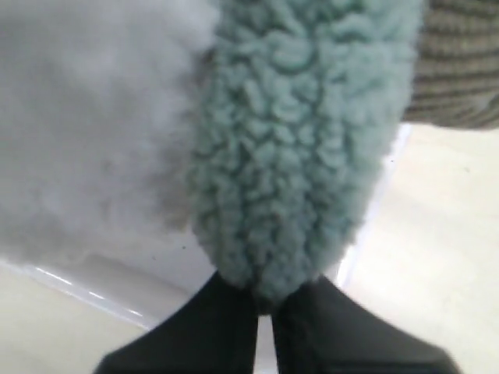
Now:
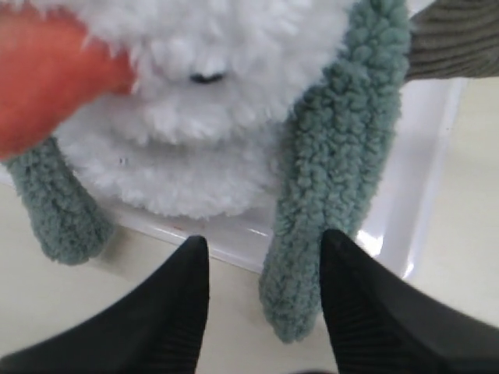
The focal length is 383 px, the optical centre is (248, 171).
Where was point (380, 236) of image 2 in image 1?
hidden
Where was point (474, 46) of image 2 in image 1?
[455, 82]
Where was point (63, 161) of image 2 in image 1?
out of view
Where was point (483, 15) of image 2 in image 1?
[484, 32]
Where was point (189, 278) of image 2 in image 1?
on the gripper
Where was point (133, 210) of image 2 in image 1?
out of view
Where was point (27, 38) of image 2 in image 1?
out of view
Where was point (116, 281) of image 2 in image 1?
out of view
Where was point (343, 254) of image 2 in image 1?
on the gripper
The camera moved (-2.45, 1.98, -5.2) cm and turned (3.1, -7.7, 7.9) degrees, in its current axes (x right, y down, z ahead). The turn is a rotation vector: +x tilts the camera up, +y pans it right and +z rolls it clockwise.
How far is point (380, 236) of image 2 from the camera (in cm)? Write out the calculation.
In image 1: hidden, so can't triangulate
Estimated depth ≈ 21.4 cm
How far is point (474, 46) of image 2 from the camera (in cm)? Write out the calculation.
In image 1: (455, 82)
Lens distortion: small
Without the rotation = (455, 82) rotated by (-3.1, 7.7, -7.9) degrees = (509, 64)
Disparity in x = 509 - 474 = 35 px
Pixels from centre = 509 - 248 = 261 px
Depth = (focal length * move right - pixels from centre * move ahead) / disparity = (383 * (-2.45) - 261 * (-5.2)) / 35 = (-938.35 - (-1357.2)) / 35 = 418.85 / 35 = 12.0 cm
